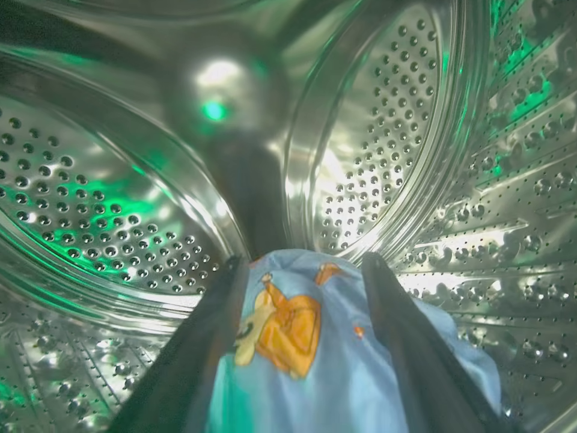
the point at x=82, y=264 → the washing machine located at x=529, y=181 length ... 422 mm
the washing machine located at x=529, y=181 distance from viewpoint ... 233 mm
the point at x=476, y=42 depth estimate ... 244 mm
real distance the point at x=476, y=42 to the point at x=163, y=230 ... 350 mm
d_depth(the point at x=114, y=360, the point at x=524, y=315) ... 47 mm
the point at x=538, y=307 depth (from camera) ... 218 mm
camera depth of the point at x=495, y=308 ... 248 mm
